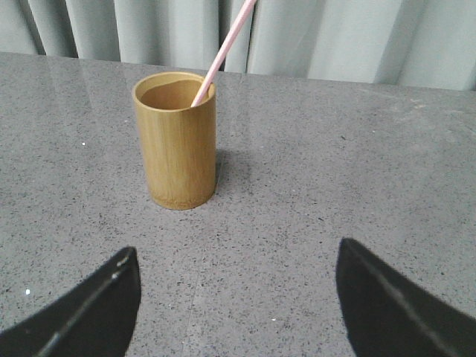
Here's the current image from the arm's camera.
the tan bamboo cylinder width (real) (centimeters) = 7.5
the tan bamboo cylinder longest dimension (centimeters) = 14.7
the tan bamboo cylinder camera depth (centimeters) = 33.9
